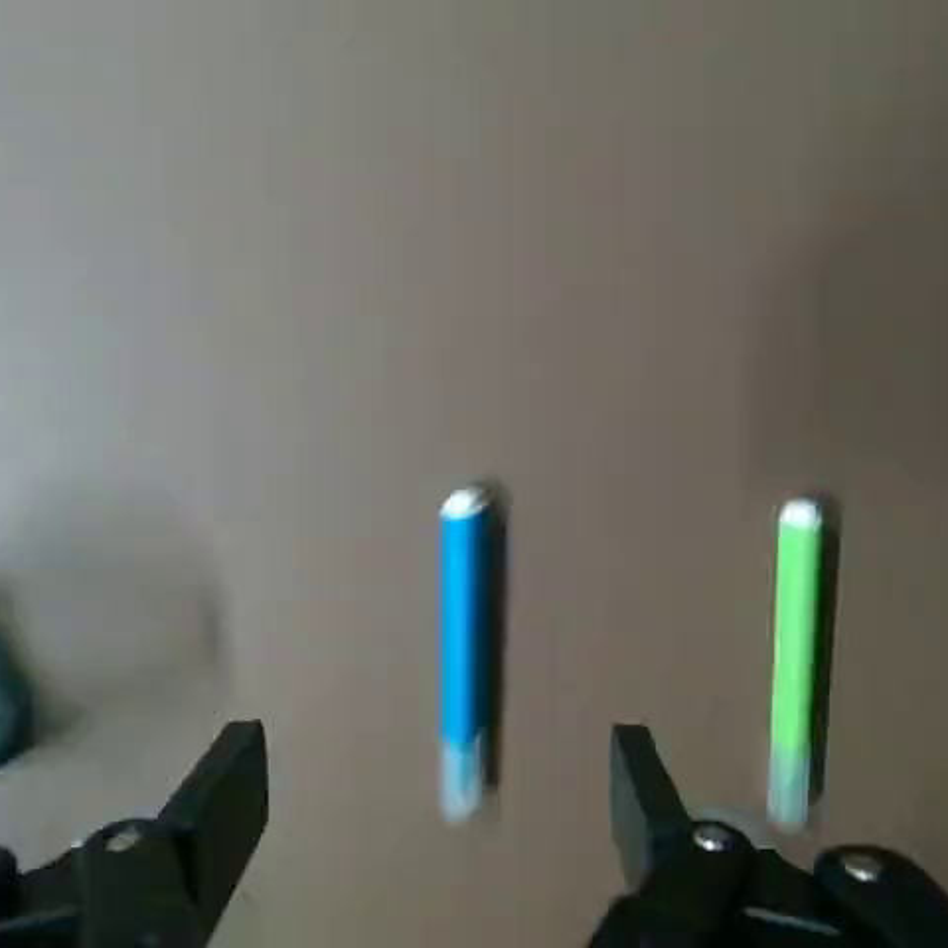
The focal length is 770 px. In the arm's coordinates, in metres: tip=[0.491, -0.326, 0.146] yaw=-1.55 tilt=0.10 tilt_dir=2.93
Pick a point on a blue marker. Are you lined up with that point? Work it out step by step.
Blue marker: pixel (465, 632)
Where the gripper would land: (471, 545)
Gap right in the picture ≈ -0.003 m
Gap up in the picture ≈ -0.036 m
Picture right, in the arm's axes = (cos(yaw), sin(yaw)) = (cos(-1.55), sin(-1.55)) = (0.021, -1.000)
Picture up, in the arm's axes = (-sin(yaw), cos(yaw)) = (1.000, 0.021)
Move = gap right × picture right + gap up × picture up = -0.003 × (0.021, -1.000) + (-0.036) × (1.000, 0.021) = (-0.036, 0.002) m
New position = tip + move = (0.491, -0.326) + (-0.036, 0.002) = (0.455, -0.324) m
Distance to move = √((-0.036)² + 0.002²) = 0.036 m
Lined up (within 0.02 m)? 0.036 ≥ 0.02, so no
